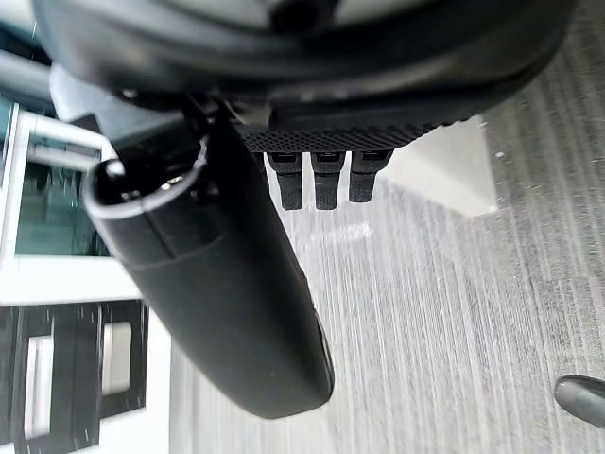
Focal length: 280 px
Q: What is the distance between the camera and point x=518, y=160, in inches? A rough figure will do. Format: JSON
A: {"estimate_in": 21}
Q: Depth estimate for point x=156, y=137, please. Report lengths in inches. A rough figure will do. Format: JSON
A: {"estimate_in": 2}
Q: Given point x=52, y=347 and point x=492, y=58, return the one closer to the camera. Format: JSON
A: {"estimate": "point x=492, y=58"}
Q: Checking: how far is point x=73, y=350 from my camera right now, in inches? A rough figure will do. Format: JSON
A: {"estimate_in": 48}
